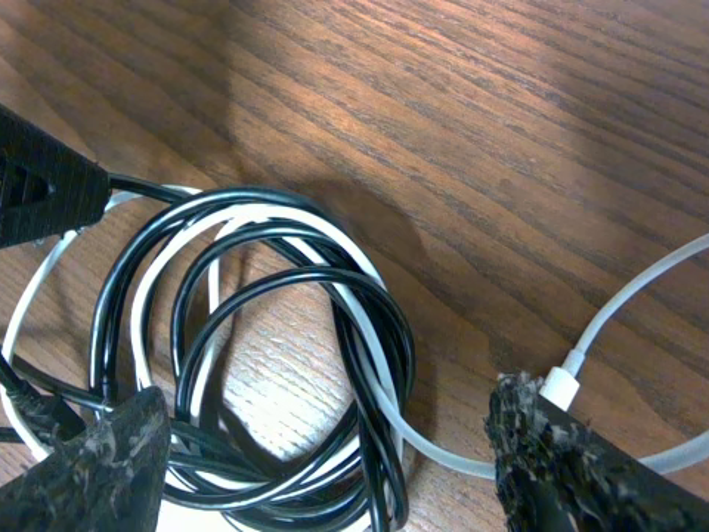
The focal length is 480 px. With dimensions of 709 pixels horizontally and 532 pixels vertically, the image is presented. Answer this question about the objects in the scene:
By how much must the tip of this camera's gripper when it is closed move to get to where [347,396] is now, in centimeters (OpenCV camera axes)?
(0.5, 0.8, 6.2)

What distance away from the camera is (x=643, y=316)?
0.15 meters

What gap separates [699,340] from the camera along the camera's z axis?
0.15 m

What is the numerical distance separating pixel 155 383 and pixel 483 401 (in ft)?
0.36

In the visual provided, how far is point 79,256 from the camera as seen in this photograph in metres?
0.17

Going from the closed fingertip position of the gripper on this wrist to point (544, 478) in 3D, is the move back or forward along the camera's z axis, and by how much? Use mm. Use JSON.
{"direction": "back", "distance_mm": 24}

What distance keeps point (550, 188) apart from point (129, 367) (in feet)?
0.52

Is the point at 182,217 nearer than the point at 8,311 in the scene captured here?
Yes

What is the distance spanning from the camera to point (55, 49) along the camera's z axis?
19.1 cm

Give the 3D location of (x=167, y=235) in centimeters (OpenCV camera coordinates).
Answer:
(-6.2, -1.0, 15.4)

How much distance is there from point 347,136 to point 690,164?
0.359 ft

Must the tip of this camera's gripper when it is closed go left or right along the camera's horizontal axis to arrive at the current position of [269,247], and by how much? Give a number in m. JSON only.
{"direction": "left", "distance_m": 0.022}

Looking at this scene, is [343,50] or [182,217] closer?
[182,217]

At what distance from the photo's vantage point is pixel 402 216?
164 millimetres

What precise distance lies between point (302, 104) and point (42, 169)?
0.09 metres

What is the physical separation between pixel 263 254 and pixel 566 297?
0.10m

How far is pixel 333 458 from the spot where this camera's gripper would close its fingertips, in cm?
4.7

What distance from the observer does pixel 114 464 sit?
71mm

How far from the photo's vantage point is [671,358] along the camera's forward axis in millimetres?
149

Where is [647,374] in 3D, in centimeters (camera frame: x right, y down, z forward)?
(8.7, 3.2, 14.9)

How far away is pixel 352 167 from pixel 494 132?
4.9cm

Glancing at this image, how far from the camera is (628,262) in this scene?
15.4 cm

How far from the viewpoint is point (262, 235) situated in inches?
5.90

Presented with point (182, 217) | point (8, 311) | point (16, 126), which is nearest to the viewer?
point (16, 126)

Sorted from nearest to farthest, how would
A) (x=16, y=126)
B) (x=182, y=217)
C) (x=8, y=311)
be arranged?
(x=16, y=126)
(x=182, y=217)
(x=8, y=311)

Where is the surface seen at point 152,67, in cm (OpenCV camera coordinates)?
(-8.0, -7.9, 18.4)
